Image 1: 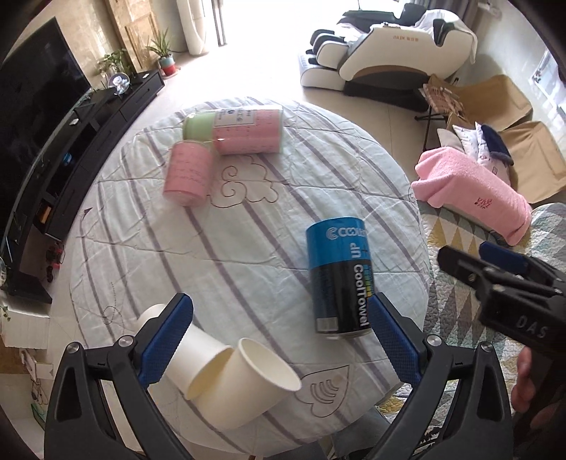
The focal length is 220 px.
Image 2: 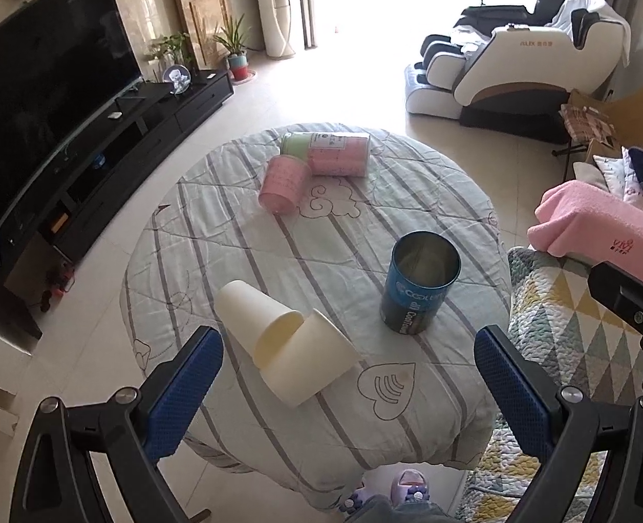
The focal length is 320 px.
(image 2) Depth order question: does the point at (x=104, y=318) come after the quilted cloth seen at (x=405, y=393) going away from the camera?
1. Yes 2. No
1. Yes
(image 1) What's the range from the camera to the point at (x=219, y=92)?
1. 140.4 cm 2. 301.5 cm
1. 140.4 cm
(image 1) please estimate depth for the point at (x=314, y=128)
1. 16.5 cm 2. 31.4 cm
2. 31.4 cm
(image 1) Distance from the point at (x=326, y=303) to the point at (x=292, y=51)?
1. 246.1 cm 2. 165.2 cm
1. 246.1 cm
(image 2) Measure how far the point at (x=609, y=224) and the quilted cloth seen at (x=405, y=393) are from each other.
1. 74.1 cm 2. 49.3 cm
1. 74.1 cm
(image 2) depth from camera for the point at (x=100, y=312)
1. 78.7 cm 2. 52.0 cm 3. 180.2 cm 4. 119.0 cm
4. 119.0 cm
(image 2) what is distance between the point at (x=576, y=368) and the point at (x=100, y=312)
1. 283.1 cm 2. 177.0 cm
2. 177.0 cm
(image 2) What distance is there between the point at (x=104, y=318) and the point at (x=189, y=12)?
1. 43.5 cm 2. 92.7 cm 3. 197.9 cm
3. 197.9 cm
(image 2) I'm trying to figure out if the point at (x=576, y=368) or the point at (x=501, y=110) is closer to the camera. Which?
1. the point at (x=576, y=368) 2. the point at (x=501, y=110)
1. the point at (x=576, y=368)
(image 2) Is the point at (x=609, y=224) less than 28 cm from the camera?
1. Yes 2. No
2. No
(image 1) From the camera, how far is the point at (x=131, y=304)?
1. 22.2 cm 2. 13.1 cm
1. 22.2 cm
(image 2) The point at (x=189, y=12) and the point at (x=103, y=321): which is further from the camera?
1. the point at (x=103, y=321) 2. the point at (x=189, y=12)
2. the point at (x=189, y=12)
